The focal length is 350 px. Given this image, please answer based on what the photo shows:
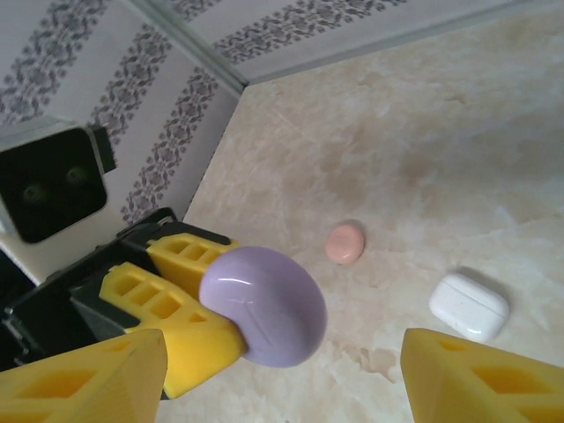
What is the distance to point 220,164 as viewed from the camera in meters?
0.733

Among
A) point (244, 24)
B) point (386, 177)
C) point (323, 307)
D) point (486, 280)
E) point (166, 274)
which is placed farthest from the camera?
point (244, 24)

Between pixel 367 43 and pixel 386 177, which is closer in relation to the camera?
pixel 386 177

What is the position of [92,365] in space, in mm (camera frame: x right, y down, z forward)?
(-39, 31, 71)

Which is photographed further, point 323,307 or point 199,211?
point 199,211

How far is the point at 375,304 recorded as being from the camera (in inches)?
14.50

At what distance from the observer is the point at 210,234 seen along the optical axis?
0.169 meters

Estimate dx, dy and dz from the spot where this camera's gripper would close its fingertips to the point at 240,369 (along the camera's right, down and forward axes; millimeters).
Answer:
(-56, 169, 363)

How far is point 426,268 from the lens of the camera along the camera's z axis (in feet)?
1.142

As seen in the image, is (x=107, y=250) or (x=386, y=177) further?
(x=386, y=177)

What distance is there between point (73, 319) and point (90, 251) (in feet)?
0.109

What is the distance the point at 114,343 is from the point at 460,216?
1.131 ft

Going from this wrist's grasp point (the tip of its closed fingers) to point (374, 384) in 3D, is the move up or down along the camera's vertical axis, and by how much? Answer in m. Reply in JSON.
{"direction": "down", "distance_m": 0.129}

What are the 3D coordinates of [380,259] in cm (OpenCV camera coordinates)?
(11.0, 5.0, 38.7)

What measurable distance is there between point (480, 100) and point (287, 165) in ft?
0.947

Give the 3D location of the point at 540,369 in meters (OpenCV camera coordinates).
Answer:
(0.051, 0.030, 0.068)

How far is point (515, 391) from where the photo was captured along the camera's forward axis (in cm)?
7.0

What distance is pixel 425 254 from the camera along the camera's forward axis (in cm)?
35.6

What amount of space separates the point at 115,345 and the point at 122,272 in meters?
0.069

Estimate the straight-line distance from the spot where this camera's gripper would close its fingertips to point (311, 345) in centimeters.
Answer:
3.1

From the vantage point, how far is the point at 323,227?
1.522ft

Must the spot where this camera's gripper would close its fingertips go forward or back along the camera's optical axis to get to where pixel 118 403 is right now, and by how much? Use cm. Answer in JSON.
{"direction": "back", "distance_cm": 2.4}

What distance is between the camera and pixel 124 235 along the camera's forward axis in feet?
0.562

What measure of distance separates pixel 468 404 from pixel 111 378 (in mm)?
67

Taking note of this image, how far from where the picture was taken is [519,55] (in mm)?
377

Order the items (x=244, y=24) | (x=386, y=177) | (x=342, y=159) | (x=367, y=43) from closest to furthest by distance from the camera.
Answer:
(x=386, y=177) < (x=342, y=159) < (x=367, y=43) < (x=244, y=24)

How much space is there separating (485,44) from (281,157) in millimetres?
324
